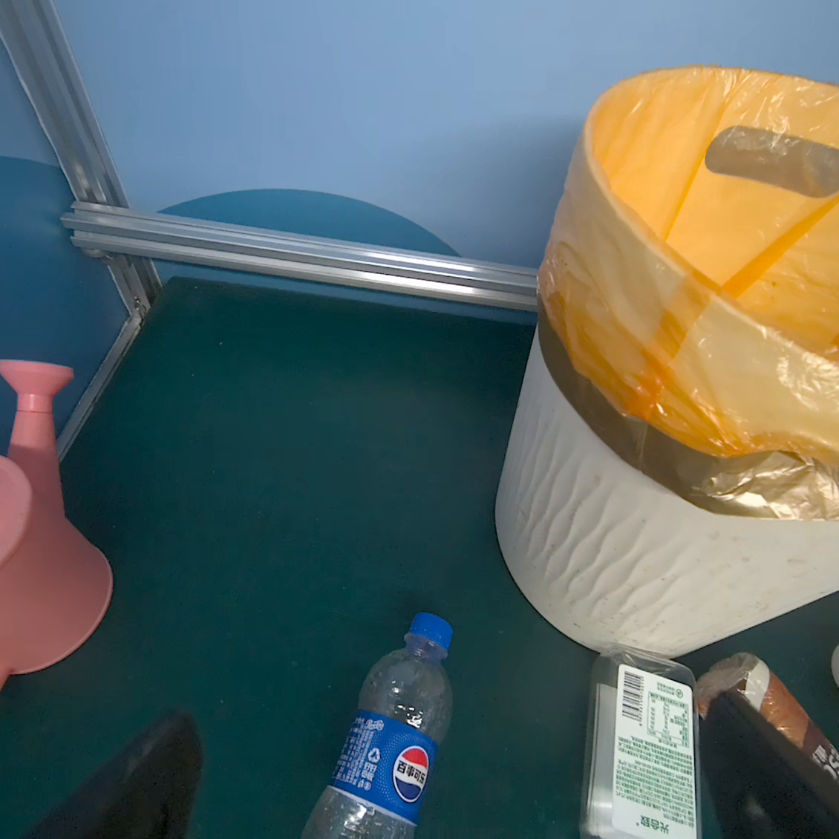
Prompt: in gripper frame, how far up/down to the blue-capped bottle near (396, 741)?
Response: Down: 7.6 inches.

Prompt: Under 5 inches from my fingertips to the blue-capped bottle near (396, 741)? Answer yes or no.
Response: No.

